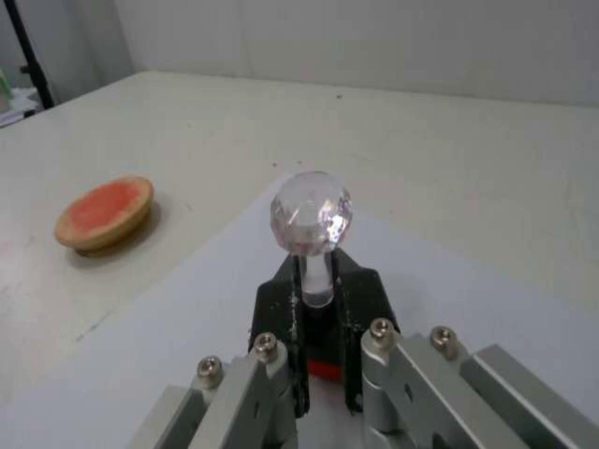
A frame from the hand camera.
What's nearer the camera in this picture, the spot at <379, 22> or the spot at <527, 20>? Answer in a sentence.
The closer one is the spot at <527, 20>.
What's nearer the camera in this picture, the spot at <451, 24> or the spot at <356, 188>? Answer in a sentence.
The closer one is the spot at <356, 188>.
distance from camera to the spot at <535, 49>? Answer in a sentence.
Its depth is about 0.267 m.
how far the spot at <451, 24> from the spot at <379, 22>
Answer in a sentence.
I'd say 0.075 m.
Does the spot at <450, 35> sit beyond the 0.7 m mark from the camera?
No.
